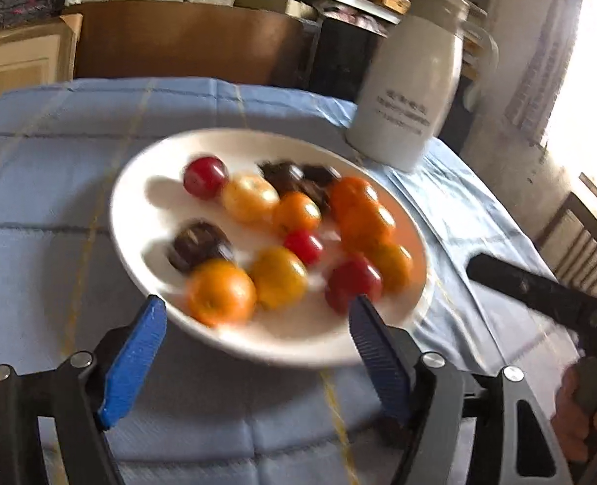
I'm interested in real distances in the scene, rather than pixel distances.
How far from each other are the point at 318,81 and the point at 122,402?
3.944ft

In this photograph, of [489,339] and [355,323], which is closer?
[355,323]

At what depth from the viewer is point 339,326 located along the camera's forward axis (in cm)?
19.8

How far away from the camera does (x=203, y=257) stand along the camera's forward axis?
0.177 meters

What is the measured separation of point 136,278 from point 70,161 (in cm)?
20.6

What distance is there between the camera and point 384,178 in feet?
1.328

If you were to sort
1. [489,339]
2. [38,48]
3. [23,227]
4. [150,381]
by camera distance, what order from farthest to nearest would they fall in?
[38,48]
[489,339]
[23,227]
[150,381]

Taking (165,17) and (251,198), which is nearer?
(251,198)

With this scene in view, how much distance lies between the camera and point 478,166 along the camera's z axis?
1372 mm

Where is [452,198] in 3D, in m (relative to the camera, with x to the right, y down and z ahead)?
(0.252, -0.067, 0.443)

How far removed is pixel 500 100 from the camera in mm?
1171

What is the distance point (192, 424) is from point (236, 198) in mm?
160

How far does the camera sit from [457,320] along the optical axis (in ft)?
0.822

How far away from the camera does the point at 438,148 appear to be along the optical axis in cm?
57.2

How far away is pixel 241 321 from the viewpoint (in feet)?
0.516

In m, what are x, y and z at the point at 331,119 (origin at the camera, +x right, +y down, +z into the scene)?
(0.064, -0.221, 0.515)

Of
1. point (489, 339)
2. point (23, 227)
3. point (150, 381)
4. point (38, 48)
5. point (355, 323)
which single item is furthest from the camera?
point (38, 48)

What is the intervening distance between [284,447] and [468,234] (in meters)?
0.358

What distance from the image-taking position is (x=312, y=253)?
21.4cm

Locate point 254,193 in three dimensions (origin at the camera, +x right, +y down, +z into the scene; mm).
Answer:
(-34, -38, 226)

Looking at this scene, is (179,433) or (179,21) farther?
(179,21)

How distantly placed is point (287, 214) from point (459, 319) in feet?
0.624

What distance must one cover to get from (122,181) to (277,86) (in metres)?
1.042
